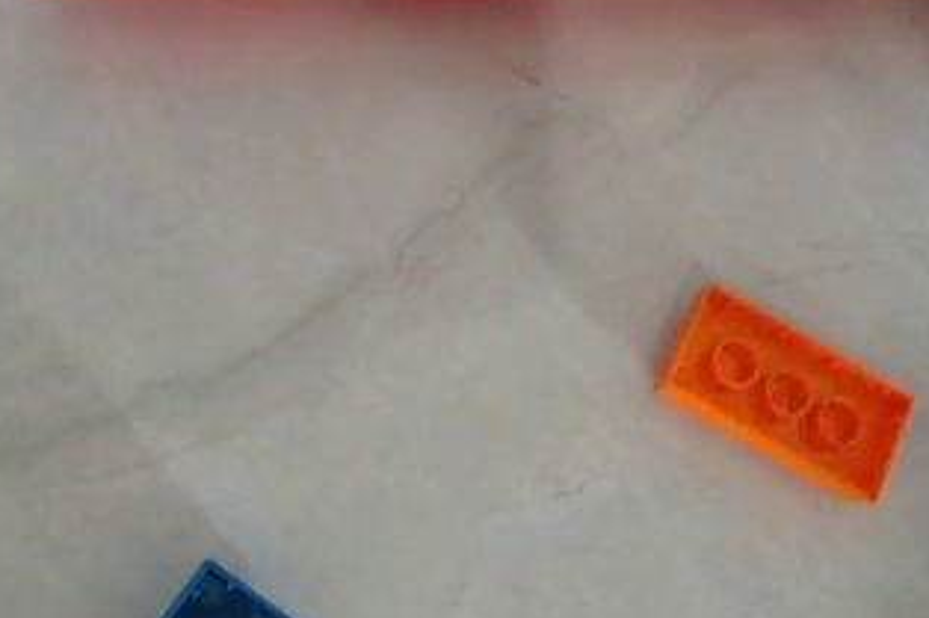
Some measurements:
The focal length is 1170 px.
In a 1x2 grid whose cells are indexed by increasing x, which cell contains the orange plate at (785, 391), column 0 or column 1?
column 1
Would the test x > width / 2 evaluate to true for the orange plate at (785, 391)?
yes
